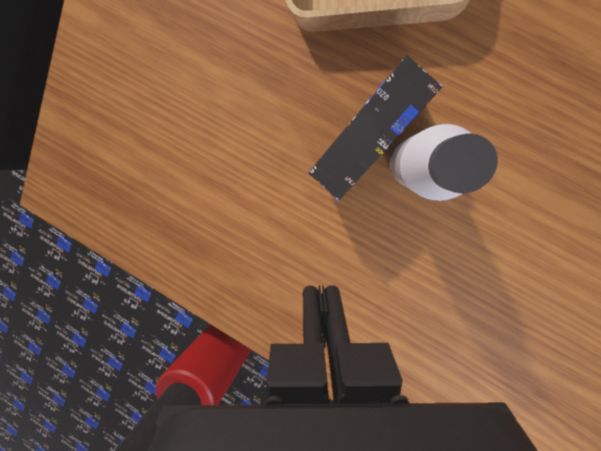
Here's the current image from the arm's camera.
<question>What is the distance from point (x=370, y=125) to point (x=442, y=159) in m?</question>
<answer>0.099</answer>
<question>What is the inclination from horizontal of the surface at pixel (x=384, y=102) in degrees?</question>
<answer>0</answer>
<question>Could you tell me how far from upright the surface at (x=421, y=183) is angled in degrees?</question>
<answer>20</answer>
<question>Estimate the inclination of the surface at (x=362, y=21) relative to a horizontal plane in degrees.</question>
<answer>90</answer>
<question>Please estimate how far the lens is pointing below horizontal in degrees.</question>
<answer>73</answer>
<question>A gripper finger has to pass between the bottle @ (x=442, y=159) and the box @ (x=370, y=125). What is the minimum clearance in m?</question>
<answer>0.008</answer>
